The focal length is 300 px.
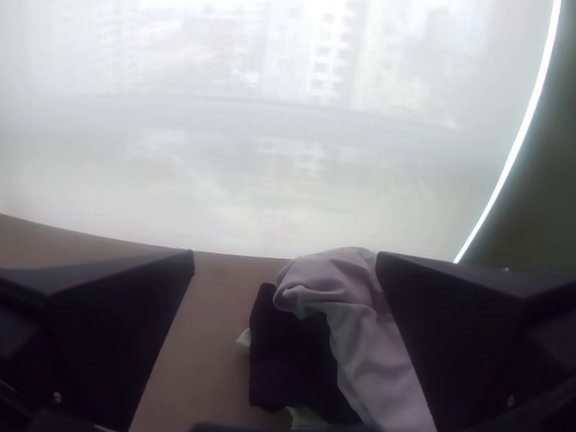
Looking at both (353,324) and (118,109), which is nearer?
(353,324)

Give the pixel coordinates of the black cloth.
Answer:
[290,348]

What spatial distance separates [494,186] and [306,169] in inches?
18.50

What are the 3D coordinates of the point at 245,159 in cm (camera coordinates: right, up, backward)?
(-8.3, 11.0, -57.2)

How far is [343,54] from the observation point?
43.6 cm

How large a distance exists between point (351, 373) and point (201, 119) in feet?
1.589

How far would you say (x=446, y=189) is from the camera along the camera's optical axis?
1.978ft

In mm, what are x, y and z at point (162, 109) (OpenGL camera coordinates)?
(-244, 200, -507)

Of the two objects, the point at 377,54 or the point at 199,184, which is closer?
the point at 377,54

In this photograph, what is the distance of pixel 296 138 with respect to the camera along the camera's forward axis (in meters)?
0.540

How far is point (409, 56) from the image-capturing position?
42.9 cm

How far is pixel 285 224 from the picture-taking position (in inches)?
26.29

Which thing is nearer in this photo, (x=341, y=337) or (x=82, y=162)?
(x=341, y=337)

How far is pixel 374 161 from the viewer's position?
0.564m

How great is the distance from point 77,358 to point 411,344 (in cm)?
9.1

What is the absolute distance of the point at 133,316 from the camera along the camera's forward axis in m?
0.067

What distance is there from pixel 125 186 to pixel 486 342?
2.338 ft

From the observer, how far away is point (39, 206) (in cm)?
65.7

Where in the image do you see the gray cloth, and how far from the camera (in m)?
[382, 348], 0.234 m
